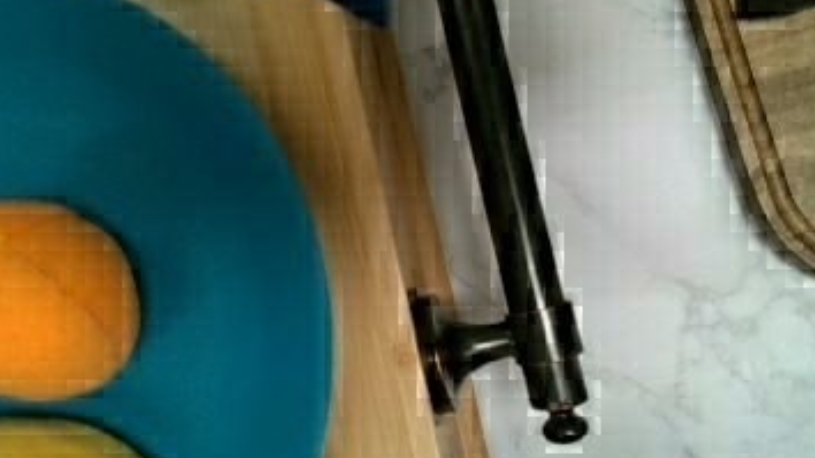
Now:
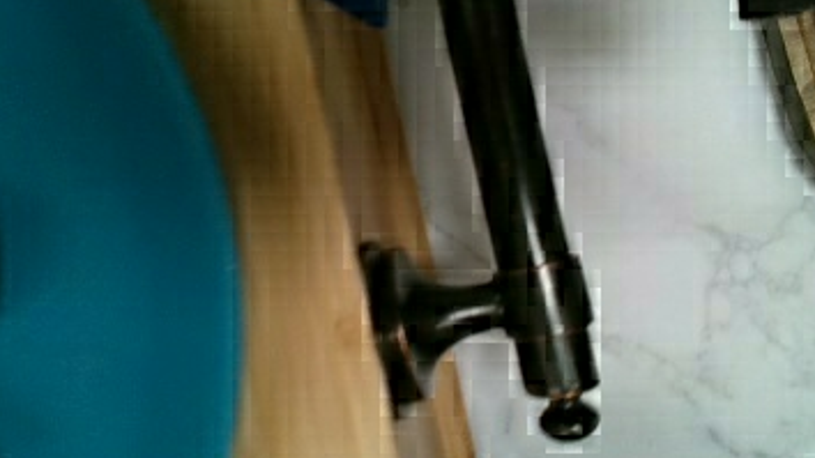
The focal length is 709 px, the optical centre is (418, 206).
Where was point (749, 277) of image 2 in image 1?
[714, 322]
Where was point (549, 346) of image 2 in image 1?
[548, 370]
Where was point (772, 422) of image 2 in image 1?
[736, 442]
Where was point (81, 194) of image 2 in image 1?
[216, 254]
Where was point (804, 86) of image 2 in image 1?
[753, 170]
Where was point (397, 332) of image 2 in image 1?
[434, 357]
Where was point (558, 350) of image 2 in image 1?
[556, 374]
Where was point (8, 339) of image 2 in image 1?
[158, 357]
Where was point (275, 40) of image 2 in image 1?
[353, 147]
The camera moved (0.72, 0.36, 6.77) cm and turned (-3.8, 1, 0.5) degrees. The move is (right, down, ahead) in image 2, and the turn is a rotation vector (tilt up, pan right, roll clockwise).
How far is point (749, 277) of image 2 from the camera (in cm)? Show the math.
In image 1: (714, 322)
Lens distortion: small
Without the rotation = (714, 322) rotated by (3.8, -1, -0.5) degrees = (698, 271)
Parallax in x = 698 − 749 = -51 px
Pixels from centre = 698 − 418 = 280 px
Depth = (focal length × move right − pixels from centre × move ahead) / parallax = (709 × 0.72 − 280 × 6.77) / (-51) = (510.48 − 1895.6) / (-51) = -1385.12 / (-51) = 27.2 cm
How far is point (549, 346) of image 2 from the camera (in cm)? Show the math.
In image 1: (548, 370)
Lens distortion: small
Without the rotation = (548, 370) rotated by (3.8, -1, -0.5) degrees = (535, 320)
Parallax in y = 320 − 346 = -26 px
Pixels from centre = 320 − 206 = 114 px
Depth = (focal length × move down − pixels from centre × move ahead) / parallax = (709 × 0.36 − 114 × 6.77) / (-26) = (255.24 − 771.78) / (-26) = -516.54 / (-26) = 19.9 cm
